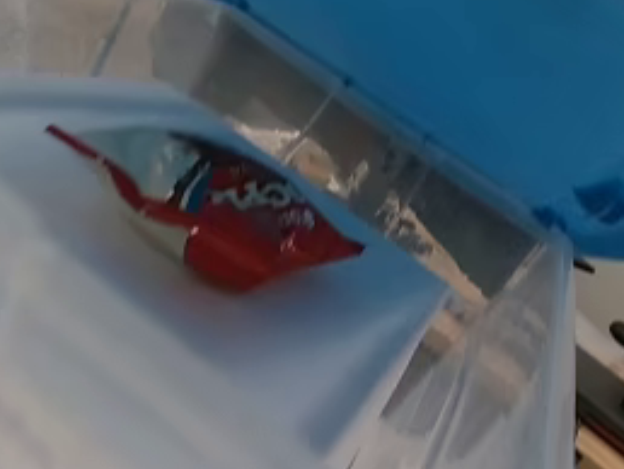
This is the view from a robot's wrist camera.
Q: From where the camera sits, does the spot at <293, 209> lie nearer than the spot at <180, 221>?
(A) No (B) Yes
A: (A)
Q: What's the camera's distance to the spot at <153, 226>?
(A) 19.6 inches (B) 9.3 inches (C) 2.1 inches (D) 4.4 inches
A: (B)
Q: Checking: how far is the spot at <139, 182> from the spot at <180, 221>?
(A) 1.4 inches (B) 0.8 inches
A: (B)
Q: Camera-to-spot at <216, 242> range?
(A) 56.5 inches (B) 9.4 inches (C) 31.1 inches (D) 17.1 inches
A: (B)
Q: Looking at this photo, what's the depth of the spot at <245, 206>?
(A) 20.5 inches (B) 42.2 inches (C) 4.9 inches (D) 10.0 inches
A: (D)
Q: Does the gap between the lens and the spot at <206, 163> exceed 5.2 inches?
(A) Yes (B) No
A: (A)
